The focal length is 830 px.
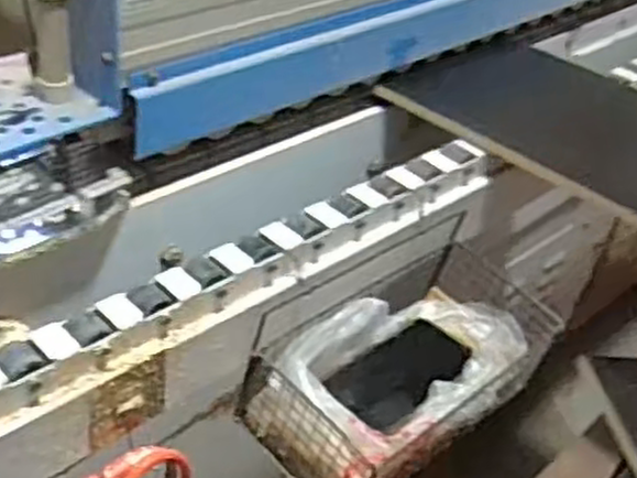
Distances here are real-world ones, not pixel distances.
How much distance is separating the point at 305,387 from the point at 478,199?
27.5 cm

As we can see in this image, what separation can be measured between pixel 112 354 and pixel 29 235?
196 millimetres

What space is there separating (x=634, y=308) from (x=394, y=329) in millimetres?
1702

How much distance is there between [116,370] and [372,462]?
0.199 m

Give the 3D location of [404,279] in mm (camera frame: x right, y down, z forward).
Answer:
(78, 37, 764)

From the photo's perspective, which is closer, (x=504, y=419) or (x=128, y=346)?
(x=128, y=346)

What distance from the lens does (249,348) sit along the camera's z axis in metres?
0.636

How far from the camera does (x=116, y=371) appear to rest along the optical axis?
0.531m

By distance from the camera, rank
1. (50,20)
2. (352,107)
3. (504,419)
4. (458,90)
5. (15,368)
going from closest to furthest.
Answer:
(15,368)
(50,20)
(352,107)
(458,90)
(504,419)

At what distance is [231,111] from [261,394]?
0.242 m

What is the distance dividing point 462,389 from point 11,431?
1.226ft

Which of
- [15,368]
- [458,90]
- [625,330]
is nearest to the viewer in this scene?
[15,368]

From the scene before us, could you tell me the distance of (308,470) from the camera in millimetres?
643

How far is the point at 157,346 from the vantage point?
21.79 inches

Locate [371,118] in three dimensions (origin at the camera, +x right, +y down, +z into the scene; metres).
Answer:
(0.054, -0.124, 0.878)

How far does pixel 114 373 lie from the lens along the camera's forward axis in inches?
20.92

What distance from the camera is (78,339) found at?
51.2 cm

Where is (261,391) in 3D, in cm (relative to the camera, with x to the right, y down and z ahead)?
(-4.6, 12.2, 65.8)

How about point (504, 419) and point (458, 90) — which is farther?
point (504, 419)

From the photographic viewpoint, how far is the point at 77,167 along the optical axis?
659 mm

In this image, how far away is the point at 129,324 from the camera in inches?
20.97

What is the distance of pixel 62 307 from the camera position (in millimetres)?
652
